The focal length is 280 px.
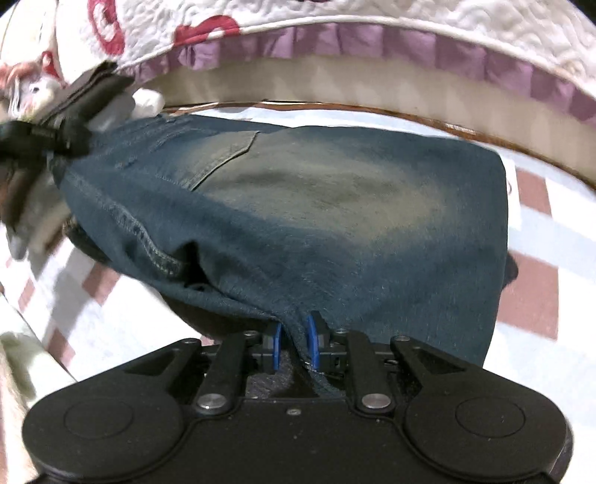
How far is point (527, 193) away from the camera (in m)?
0.216

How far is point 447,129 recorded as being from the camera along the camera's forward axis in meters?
0.289

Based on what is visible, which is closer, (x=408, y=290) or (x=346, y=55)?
(x=408, y=290)

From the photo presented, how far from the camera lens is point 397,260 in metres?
0.151

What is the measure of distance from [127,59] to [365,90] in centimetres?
47.9

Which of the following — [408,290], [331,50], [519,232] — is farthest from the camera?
[331,50]

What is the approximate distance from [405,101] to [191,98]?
0.416 m

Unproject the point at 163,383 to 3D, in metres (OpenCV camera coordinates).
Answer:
(-0.034, 0.032, 0.061)

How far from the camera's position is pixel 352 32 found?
24.4cm

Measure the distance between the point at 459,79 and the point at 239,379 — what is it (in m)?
0.362

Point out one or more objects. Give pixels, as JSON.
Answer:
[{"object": "pink-and-white checked sheet", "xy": [536, 268]}, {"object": "jeans", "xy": [335, 209]}]

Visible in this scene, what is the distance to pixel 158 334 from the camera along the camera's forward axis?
0.220m

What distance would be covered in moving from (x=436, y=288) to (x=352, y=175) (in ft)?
0.315

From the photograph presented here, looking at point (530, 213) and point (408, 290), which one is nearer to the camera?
point (408, 290)

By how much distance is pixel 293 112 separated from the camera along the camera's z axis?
1.203 ft

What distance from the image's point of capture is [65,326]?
9.83 inches

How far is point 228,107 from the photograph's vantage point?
0.425 metres

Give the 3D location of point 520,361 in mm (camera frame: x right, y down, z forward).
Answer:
(167, 76, 144)
